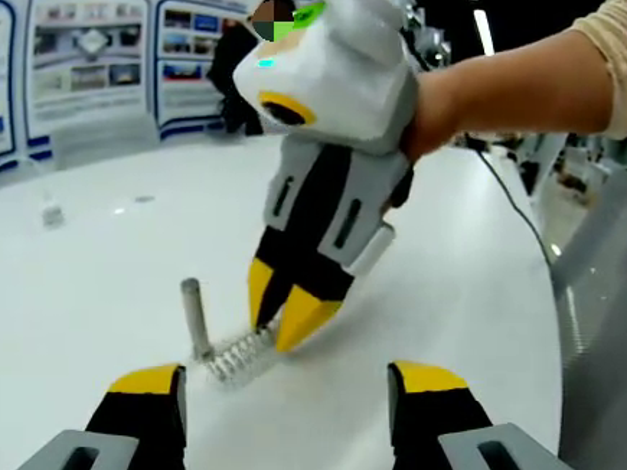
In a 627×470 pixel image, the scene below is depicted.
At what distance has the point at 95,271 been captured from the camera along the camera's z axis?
0.255 meters

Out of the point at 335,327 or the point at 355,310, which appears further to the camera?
the point at 355,310

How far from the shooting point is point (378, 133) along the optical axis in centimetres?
12.9

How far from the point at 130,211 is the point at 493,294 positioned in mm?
497

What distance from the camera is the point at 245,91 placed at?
0.129m

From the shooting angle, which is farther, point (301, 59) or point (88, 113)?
point (88, 113)

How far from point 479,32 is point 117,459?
5.115 meters

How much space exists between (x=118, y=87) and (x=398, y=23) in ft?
7.371

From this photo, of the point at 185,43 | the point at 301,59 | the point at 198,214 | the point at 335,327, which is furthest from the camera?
the point at 185,43

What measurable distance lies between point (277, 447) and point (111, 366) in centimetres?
12.1

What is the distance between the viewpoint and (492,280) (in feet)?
0.947

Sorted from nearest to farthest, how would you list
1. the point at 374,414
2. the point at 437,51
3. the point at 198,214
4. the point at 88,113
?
the point at 374,414
the point at 198,214
the point at 88,113
the point at 437,51

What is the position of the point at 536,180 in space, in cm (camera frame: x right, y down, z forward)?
(92.5, -20.6, 99.5)

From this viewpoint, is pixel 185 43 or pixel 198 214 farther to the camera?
pixel 185 43

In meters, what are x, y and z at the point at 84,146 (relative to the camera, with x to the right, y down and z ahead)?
(-0.773, -0.300, 0.794)

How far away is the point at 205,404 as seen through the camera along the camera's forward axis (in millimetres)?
148

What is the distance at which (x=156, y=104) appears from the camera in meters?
1.918

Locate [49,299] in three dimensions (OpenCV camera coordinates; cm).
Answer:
(-24.1, 6.4, 20.0)

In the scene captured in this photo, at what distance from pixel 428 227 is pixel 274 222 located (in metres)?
0.302

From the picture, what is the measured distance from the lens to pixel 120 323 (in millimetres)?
197

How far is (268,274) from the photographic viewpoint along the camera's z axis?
0.593 ft

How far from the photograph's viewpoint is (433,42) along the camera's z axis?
2.514 metres

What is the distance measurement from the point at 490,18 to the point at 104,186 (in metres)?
5.031
